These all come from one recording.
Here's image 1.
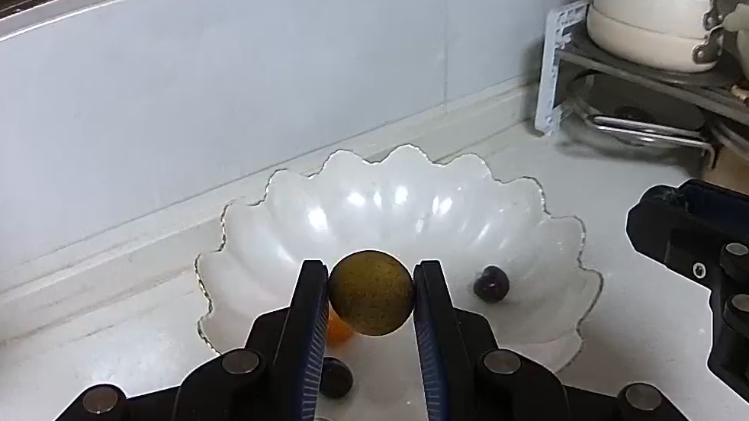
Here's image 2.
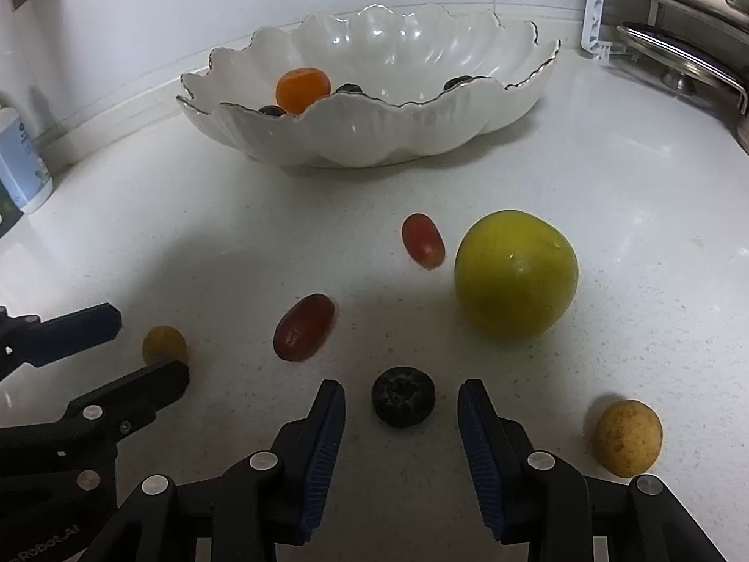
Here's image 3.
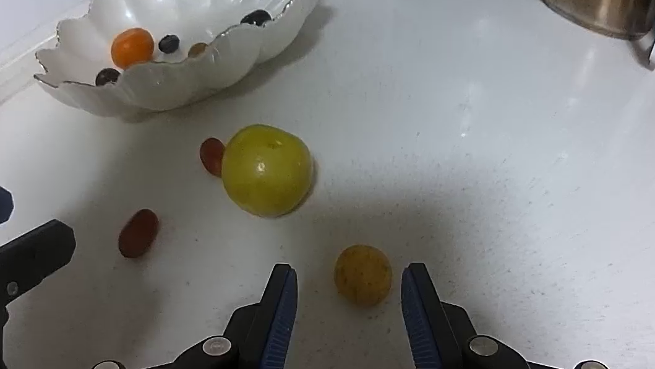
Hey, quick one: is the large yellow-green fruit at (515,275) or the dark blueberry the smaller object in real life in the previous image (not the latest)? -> the dark blueberry
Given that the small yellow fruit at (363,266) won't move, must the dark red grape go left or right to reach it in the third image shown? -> right
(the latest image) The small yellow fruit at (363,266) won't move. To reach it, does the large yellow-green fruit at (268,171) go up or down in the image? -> down
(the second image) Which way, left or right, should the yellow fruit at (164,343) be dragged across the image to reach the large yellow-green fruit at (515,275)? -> right
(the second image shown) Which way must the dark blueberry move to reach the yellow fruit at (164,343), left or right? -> left
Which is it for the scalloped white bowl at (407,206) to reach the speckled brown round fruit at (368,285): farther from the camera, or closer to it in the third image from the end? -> closer
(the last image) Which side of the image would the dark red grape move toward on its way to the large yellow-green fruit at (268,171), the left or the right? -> right
